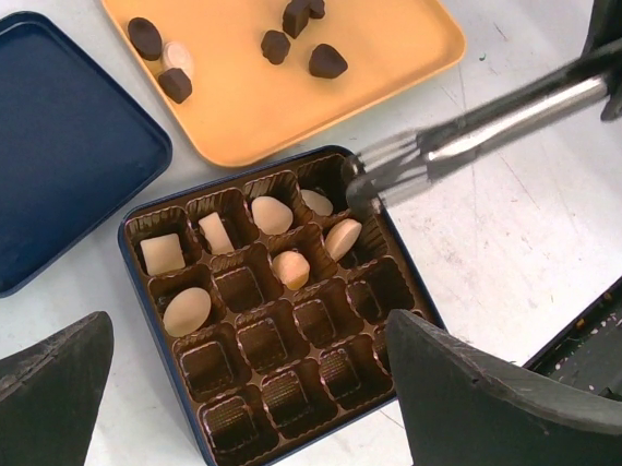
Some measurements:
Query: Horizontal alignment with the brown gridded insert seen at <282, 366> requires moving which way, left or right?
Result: right
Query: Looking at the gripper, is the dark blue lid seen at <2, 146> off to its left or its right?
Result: left
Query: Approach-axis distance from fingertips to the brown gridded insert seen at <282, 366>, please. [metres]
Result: 0.066 m
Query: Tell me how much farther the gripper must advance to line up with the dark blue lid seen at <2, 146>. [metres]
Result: 0.218 m
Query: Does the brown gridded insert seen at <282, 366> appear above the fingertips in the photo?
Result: no
